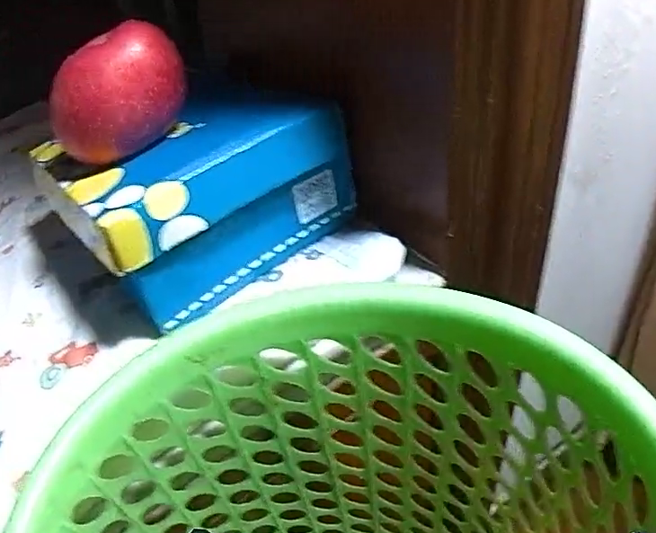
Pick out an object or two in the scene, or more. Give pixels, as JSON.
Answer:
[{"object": "green mesh waste basket", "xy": [382, 325]}]

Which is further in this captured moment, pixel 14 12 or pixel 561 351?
pixel 14 12

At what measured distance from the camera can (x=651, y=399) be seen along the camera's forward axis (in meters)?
0.181

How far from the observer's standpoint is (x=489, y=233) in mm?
322

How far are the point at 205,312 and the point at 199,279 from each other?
0.023 m

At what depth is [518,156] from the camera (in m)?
0.293

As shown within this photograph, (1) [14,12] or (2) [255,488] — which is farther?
(1) [14,12]

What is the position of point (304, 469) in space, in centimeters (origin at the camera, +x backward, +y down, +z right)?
(-30.2, 11.5, -1.6)

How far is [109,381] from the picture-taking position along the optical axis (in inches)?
8.76

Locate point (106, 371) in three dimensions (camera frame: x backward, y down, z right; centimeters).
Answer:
(-30.2, 5.5, -13.1)

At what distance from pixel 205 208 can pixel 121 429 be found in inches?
4.93

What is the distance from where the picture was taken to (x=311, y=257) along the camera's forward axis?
354 mm

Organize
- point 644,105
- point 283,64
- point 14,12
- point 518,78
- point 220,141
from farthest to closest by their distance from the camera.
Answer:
1. point 14,12
2. point 644,105
3. point 283,64
4. point 220,141
5. point 518,78

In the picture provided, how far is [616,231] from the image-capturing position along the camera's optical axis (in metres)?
0.501

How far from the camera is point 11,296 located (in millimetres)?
401

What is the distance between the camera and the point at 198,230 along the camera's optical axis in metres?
0.293

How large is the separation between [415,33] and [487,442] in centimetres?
21.1

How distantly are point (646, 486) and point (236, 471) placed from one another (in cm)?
20.4
